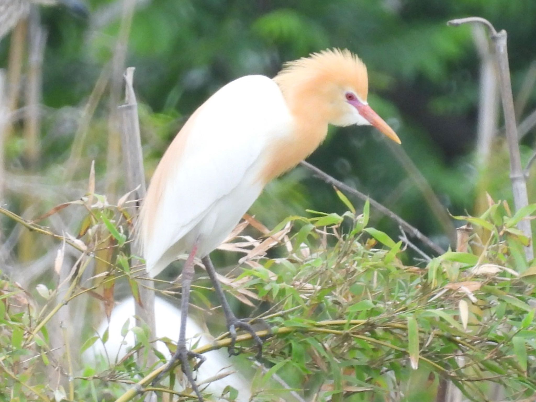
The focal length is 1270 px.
As far as I can tell, the thin bamboo branch at (135, 189) is 1.26 meters from the camera.
The true width of the thin bamboo branch at (135, 189) is 0.02 meters.
